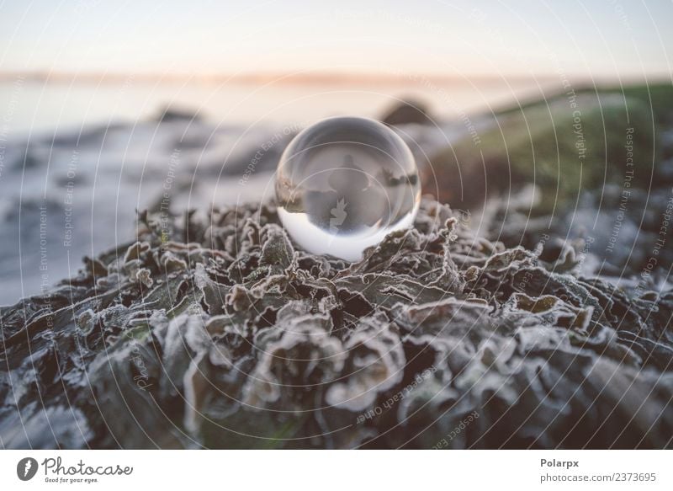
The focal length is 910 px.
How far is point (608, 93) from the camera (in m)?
0.564
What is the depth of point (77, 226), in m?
0.535
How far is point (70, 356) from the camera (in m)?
0.486
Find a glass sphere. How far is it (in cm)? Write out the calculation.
Pixel: (347, 186)
Edges: (281, 220), (410, 152)
Size in the image = √((410 − 281)² + (220 − 152)²) = 146 px
Physical size ≈ 8.0 cm
Depth = focal length × physical size / size in the image = 910 × 8.0 / 146 = 49.9 cm
